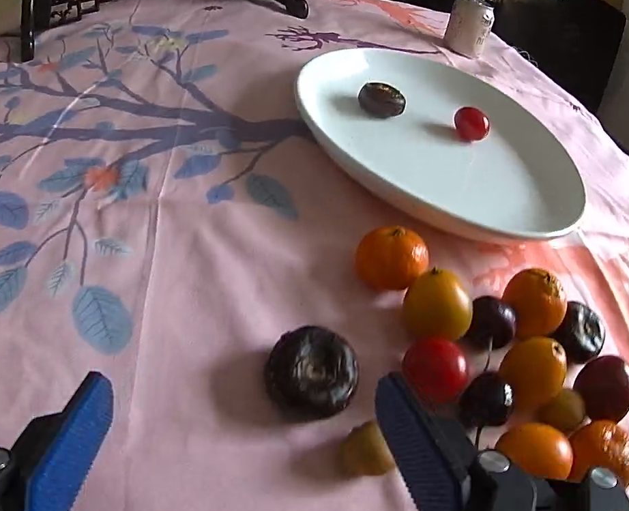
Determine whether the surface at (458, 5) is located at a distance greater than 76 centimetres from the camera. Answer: no
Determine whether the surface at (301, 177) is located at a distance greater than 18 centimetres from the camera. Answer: yes
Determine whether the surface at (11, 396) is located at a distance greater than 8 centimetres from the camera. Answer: yes
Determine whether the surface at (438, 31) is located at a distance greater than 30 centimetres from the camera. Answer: yes
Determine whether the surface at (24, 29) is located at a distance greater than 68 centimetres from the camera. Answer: no
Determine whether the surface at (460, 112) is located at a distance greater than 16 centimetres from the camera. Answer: yes
